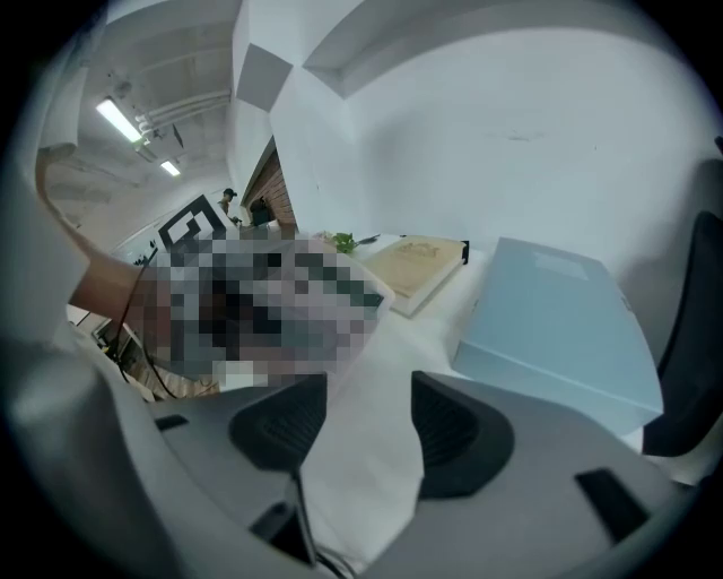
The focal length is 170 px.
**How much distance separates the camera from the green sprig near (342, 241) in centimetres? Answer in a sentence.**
From the lens, the green sprig near (342, 241) is about 44.1cm away.

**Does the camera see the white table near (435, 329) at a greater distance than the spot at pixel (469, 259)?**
no

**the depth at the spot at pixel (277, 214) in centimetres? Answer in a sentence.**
From where the picture was taken, the spot at pixel (277, 214) is about 192.5cm away.

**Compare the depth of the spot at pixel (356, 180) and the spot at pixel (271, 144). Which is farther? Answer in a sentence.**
When the spot at pixel (356, 180) and the spot at pixel (271, 144) are compared by camera distance, the farther is the spot at pixel (271, 144).

